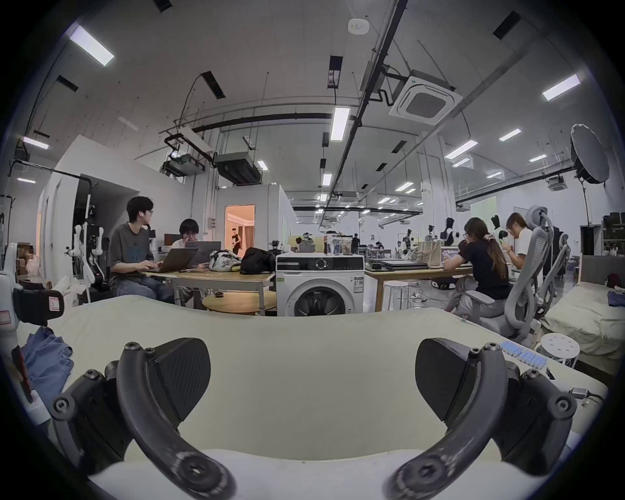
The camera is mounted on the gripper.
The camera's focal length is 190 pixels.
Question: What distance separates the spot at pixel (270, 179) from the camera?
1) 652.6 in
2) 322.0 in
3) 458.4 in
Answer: 2

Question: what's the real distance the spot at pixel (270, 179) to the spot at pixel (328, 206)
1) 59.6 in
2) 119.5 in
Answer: 2

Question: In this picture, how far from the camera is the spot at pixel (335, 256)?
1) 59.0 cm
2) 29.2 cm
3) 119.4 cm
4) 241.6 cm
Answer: 3

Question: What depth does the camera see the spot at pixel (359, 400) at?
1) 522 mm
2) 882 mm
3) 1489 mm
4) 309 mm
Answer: 4

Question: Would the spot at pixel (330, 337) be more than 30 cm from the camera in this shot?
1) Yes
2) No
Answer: 1

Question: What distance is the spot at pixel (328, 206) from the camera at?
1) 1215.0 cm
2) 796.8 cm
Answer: 2

